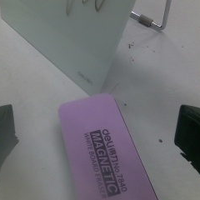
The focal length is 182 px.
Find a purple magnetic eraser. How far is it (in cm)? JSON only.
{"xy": [106, 147], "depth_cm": 13.4}
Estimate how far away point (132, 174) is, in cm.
12.2
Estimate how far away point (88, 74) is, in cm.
18.4
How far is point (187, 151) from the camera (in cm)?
8.7
